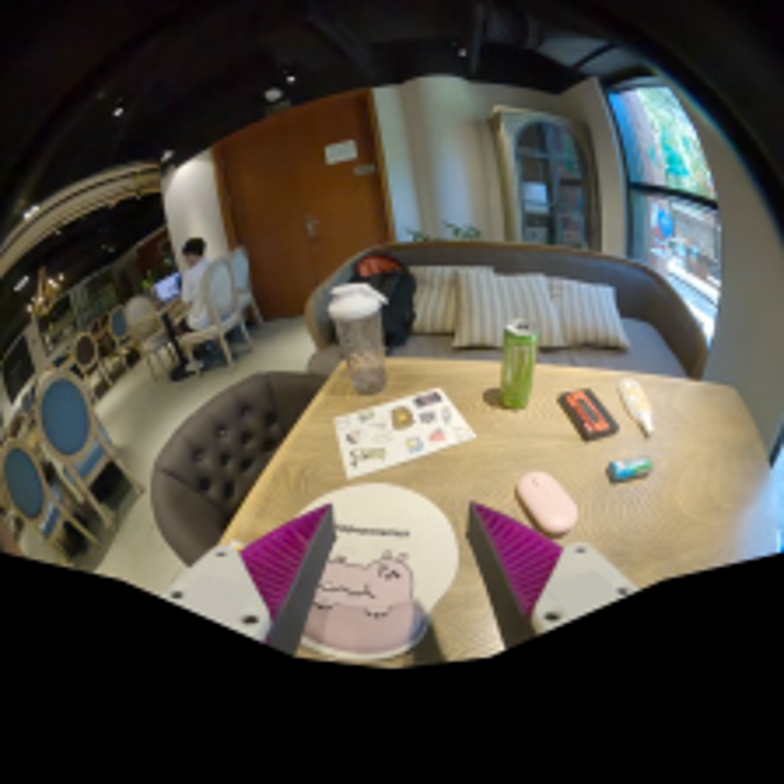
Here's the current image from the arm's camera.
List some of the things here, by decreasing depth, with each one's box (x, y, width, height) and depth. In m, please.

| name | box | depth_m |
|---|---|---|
| blue upholstered chair | [228, 245, 34, 77] | 2.766 |
| blue upholstered chair | [178, 259, 74, 109] | 2.209 |
| black backpack | [350, 256, 66, 94] | 1.501 |
| striped pillow | [410, 266, 84, 66] | 1.424 |
| striped pillow | [452, 270, 115, 76] | 1.222 |
| striped pillow | [550, 276, 80, 74] | 1.068 |
| dark leather armchair | [150, 371, 176, 193] | 0.659 |
| sticker sheet | [336, 388, 140, 92] | 0.515 |
| clear plastic bottle | [329, 284, 56, 112] | 0.510 |
| black and red box | [556, 388, 64, 53] | 0.476 |
| green beverage can | [500, 318, 39, 92] | 0.444 |
| pink computer mouse | [518, 472, 60, 64] | 0.357 |
| blue battery | [609, 458, 45, 25] | 0.341 |
| round pink mouse pad | [301, 483, 157, 179] | 0.331 |

